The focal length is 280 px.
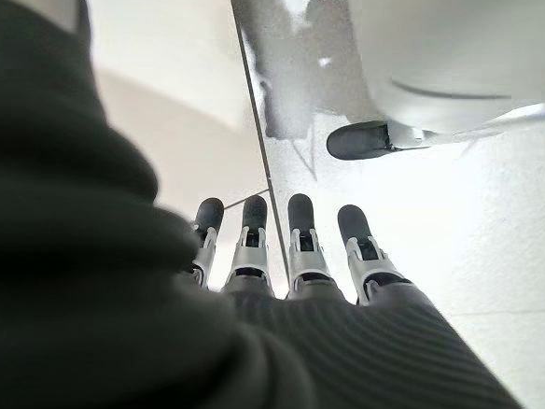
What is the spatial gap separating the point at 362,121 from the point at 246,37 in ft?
0.95

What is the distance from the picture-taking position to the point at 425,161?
20.76 inches

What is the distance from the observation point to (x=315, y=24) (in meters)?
0.53

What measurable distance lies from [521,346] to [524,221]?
239 mm

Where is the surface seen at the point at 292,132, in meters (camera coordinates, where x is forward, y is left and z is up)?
(0.574, -0.040, 0.149)

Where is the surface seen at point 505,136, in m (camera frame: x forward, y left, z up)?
(0.488, -0.383, 0.112)

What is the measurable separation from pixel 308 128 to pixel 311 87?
0.08 metres

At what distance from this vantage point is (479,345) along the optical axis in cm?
56.2

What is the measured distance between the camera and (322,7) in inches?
20.59

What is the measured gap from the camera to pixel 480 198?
51.6 centimetres

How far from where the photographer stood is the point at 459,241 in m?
0.54

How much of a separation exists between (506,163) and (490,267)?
0.19 metres

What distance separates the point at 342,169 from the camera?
1.856 feet

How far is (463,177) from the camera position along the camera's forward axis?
1.695 ft

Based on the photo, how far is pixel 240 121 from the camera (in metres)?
0.45

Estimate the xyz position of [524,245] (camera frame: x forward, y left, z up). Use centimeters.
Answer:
(50.9, -43.3, -7.0)

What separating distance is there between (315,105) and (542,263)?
48.3cm

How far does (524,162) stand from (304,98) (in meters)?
0.39
